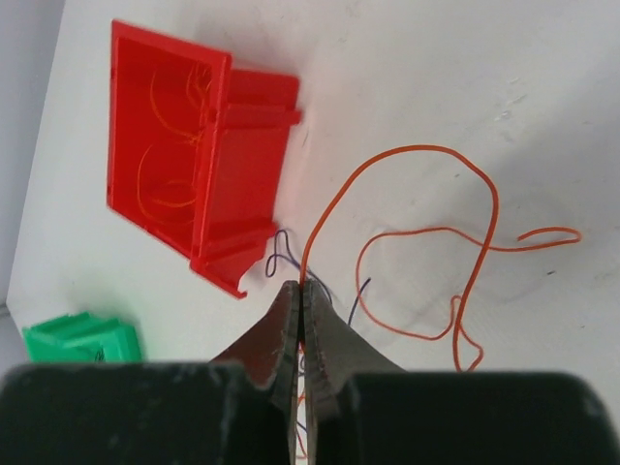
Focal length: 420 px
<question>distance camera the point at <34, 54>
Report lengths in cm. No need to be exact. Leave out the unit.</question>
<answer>50</answer>
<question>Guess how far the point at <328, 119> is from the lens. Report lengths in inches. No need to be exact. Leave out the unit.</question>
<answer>11</answer>
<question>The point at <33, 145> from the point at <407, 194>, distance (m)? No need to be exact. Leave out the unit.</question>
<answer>0.60</answer>
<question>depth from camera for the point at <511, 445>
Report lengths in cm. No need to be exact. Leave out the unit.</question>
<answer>3</answer>
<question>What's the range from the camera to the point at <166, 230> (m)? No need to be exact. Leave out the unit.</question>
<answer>0.36</answer>
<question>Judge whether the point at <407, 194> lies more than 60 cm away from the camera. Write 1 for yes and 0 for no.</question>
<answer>0</answer>
